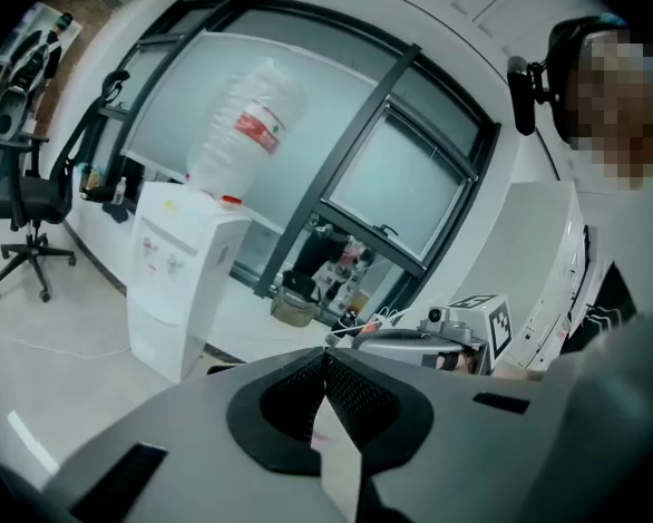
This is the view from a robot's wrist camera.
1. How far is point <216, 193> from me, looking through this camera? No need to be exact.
The z-distance from the camera to point <216, 193> is 439 millimeters.
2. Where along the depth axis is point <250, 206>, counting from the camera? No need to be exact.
Point <250, 206> has a depth from the camera of 953 millimeters.
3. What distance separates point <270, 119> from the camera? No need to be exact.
The scene depth at point <270, 119> is 386 millimeters.
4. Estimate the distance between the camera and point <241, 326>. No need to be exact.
The estimated depth of point <241, 326> from the camera is 767 millimeters.
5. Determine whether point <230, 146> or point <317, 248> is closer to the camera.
In this photo, of point <230, 146> and point <317, 248>, the one closer to the camera is point <230, 146>.
